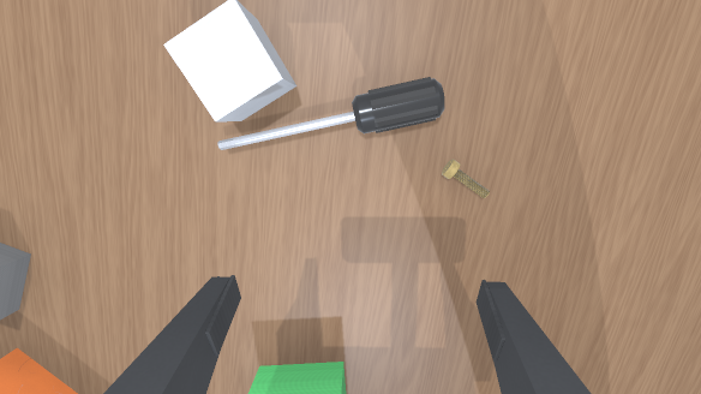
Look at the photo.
Is the cube at [231, 63] beyond where the jaws end up after a 20 cm advance along their pointing direction? -> No
Before grasping the cube at [231, 63], should you move the gripper right? -> No
State whether the bolt appears left or right of the gripper. -> Should be right.
Out of the screwdriver and pixel [617, 154], which is closer to the end effector? -> I'd say the screwdriver.
How far forward along the gripper's pointing direction does the bolt sit relative to the gripper's fingertips? -> Around 11.5 cm forward.
